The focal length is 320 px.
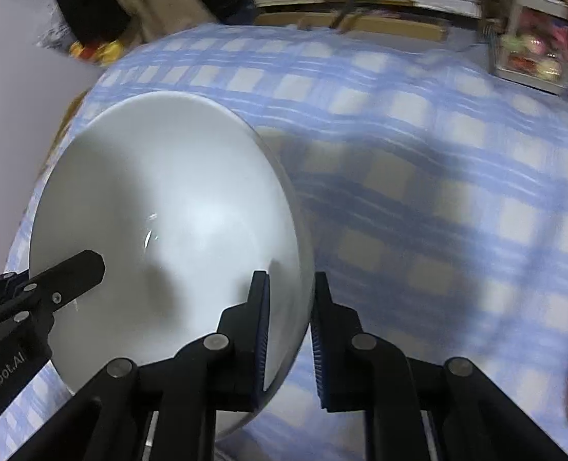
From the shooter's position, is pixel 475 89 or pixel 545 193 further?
pixel 475 89

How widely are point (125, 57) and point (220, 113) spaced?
0.406m

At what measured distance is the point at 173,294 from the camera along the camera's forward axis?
157mm

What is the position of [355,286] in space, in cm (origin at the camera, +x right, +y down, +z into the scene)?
(4.4, 3.6, 19.2)

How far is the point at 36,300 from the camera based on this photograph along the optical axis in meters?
0.102

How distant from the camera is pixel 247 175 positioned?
0.434 ft

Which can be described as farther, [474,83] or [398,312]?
[474,83]

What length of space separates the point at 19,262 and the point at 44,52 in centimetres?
87.5

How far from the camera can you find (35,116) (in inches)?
31.74

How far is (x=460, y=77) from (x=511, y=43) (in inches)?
23.53

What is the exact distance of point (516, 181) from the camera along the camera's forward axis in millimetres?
176

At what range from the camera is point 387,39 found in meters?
0.733

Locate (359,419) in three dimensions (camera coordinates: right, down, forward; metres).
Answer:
(0.046, 0.119, 0.169)

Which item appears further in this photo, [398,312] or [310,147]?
[310,147]

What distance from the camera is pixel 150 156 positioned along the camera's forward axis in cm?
14.3

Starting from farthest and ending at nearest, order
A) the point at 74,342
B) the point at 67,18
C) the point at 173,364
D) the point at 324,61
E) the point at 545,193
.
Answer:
1. the point at 67,18
2. the point at 324,61
3. the point at 545,193
4. the point at 74,342
5. the point at 173,364

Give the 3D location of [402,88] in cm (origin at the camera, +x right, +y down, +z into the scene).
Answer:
(9.4, -10.9, 21.8)

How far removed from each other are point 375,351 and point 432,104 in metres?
0.204

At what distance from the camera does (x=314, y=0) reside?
705mm

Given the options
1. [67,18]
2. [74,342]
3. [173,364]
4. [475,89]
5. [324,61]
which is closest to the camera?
[173,364]

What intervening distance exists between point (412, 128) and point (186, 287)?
181mm

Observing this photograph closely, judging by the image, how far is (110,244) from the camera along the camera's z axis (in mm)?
154

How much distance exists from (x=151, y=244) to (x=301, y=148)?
128 millimetres
